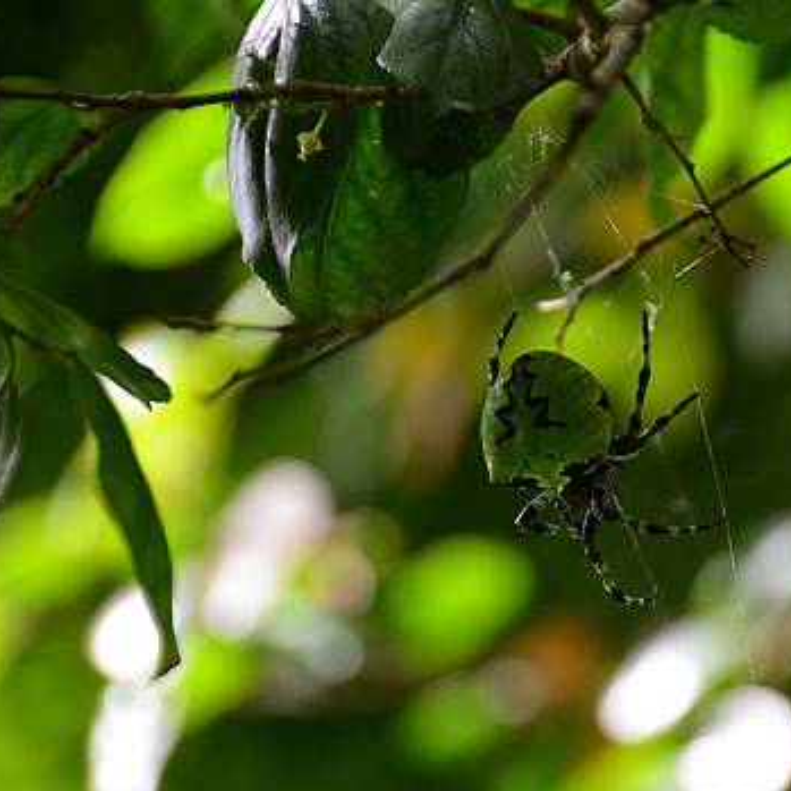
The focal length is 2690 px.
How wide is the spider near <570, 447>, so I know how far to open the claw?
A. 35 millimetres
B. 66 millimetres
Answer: A
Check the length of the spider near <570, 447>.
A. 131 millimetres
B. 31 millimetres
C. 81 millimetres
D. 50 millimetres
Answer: D
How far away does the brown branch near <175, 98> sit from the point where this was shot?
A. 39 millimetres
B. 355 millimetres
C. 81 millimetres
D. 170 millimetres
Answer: B
